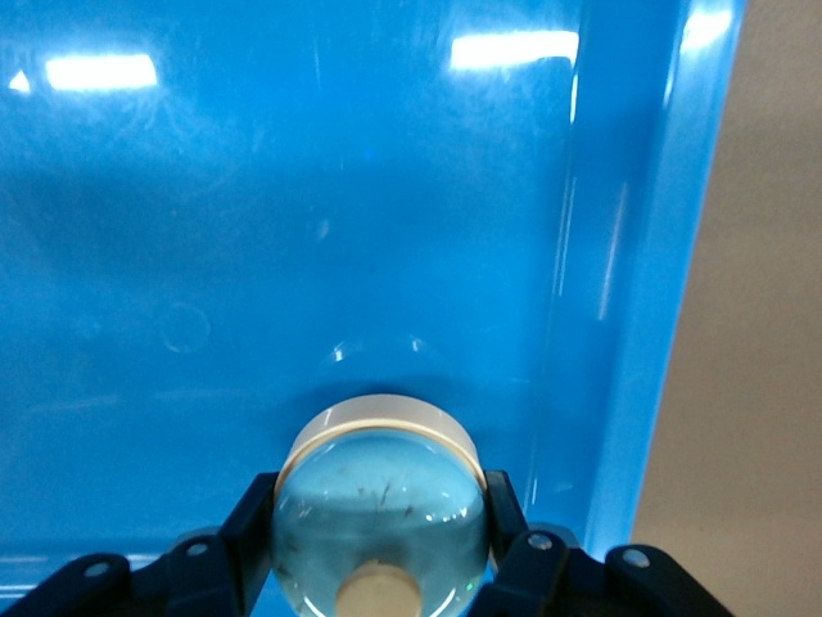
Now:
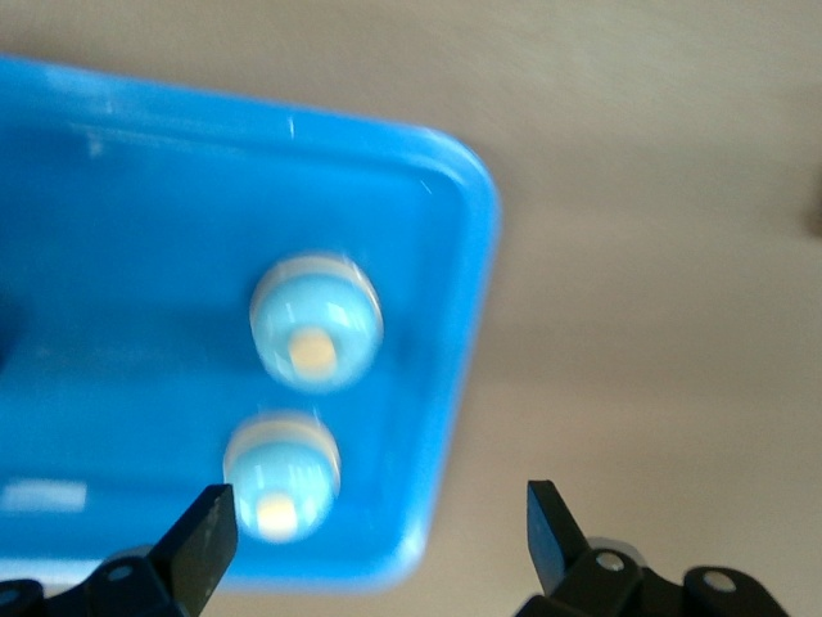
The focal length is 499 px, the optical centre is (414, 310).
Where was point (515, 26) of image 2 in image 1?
out of view
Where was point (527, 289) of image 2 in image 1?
[766, 148]
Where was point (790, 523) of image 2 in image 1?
out of view
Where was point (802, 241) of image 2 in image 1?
out of view
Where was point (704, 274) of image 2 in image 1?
out of view
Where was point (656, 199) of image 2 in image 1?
out of view
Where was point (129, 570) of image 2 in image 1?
on the gripper
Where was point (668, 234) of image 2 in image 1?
out of view
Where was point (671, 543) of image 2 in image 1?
out of view
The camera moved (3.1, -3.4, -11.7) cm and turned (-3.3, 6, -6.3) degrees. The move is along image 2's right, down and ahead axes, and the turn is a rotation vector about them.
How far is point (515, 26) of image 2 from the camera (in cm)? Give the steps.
Match in image 1: out of view, so can't triangulate
Depth ≈ 21.8 cm
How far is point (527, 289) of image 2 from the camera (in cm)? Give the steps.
Match in image 1: (766, 148)
Lens distortion: small
Without the rotation = (766, 148) rotated by (3.3, -6, 6.3) degrees = (714, 163)
Parallax in x = 714 - 527 = 187 px
Pixels from centre = 714 - 414 = 300 px
Depth = (focal length * move right - pixels from centre * move ahead) / parallax = (499 * 3.1 - 300 * (-11.7)) / 187 = (1546.9 - (-3510)) / 187 = 5056.9 / 187 = 27.0 cm
